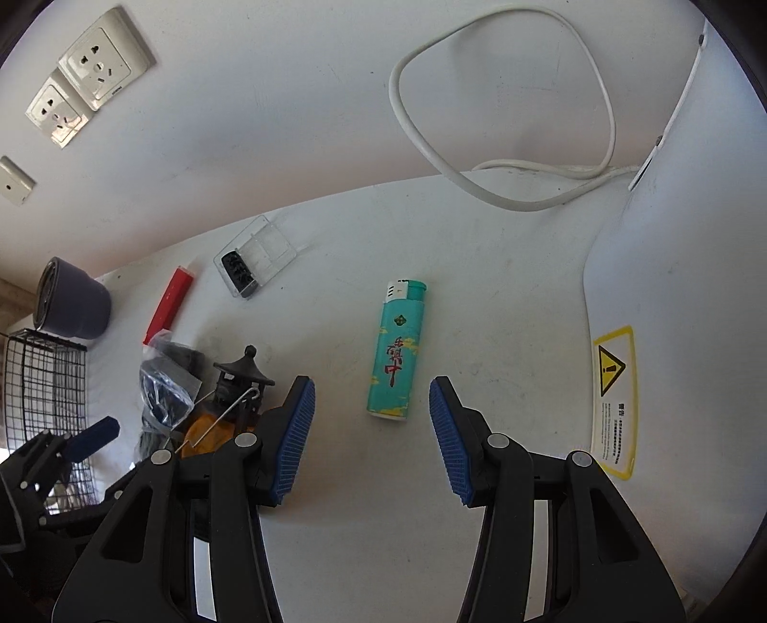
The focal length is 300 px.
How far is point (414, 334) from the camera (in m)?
0.161
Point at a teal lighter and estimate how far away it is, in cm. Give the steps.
Position in the image: (398, 334)
Opposite edges: (385, 417), (408, 279)
Size in pixels = √((408 - 385)² + (417 - 279)²) = 140 px
Actual size ≈ 7.8 cm
Distance from the camera = focal length · actual size / size in pixels = 300 · 7.8 / 140 = 16.7 cm
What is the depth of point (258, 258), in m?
0.202
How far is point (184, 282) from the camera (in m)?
0.202
